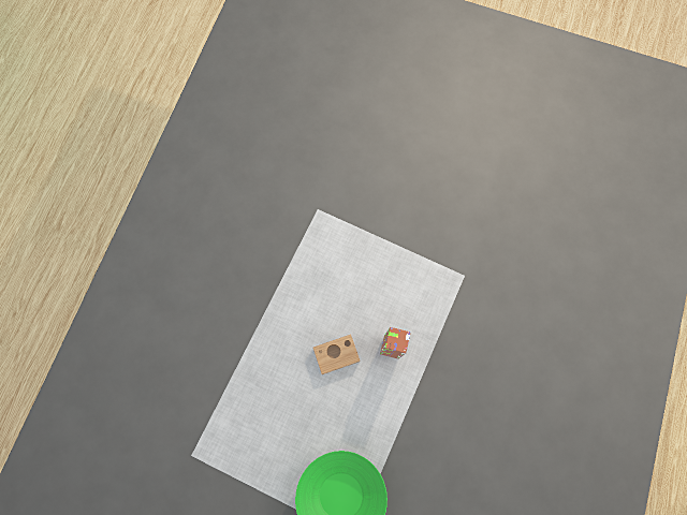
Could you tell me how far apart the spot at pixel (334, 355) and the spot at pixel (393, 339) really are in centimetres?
Approx. 15.1 cm
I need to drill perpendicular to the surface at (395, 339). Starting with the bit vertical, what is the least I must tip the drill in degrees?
Approx. 0 deg
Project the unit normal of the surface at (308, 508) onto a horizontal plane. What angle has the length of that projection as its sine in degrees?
Approx. 40 deg
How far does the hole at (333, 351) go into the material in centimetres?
Approx. 1.6 cm
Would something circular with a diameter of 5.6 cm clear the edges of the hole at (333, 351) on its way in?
No
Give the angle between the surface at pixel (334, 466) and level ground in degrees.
Approx. 38 deg
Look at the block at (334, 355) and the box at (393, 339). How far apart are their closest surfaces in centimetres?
Approx. 4.1 cm
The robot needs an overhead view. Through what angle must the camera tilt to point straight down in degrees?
Approx. 15 deg
